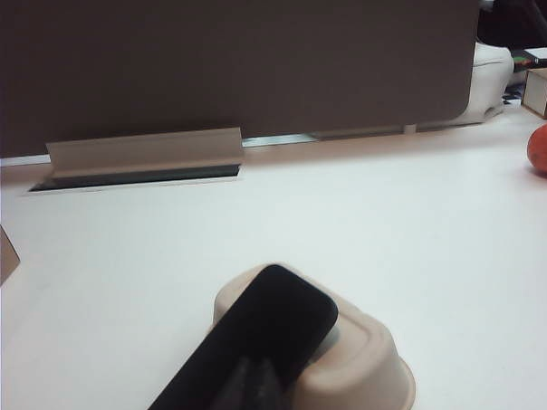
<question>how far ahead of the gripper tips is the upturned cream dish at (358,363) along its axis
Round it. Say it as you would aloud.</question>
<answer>Twelve centimetres</answer>
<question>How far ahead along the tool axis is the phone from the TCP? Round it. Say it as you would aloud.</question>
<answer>Fourteen centimetres</answer>
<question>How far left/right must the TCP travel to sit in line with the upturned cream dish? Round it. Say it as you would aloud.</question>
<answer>Five centimetres right</answer>
